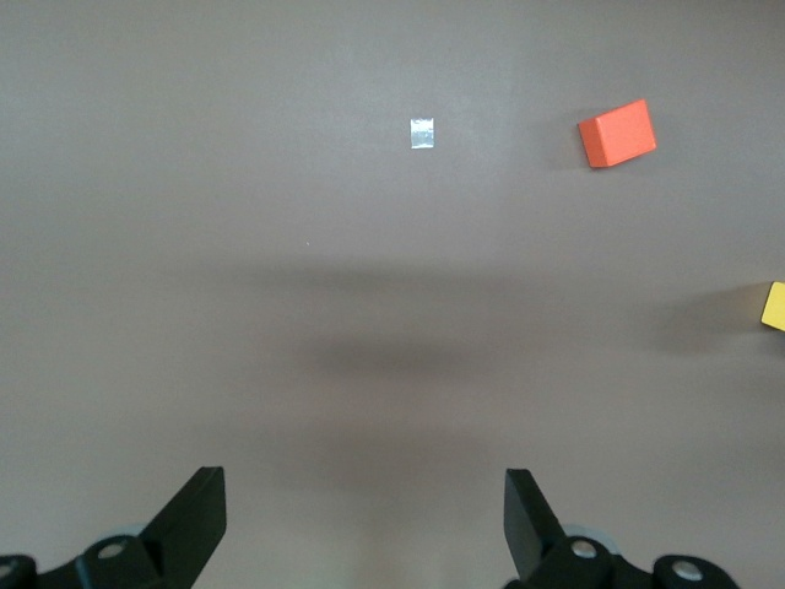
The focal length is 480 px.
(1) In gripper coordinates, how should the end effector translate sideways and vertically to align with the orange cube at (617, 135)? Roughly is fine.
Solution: Right: 22 cm and up: 19 cm.
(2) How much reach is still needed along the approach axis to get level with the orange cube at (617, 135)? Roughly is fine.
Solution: 31 cm.
